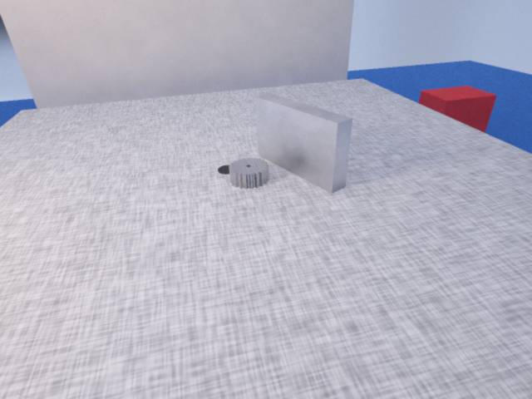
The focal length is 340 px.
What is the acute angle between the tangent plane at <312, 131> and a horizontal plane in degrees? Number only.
90
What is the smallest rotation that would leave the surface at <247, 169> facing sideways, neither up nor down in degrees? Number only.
89
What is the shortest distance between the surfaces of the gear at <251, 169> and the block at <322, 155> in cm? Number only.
2.7
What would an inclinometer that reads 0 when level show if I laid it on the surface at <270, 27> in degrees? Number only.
90
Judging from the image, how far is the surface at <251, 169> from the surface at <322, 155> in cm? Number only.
8.3
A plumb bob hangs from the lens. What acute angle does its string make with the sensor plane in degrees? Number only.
32
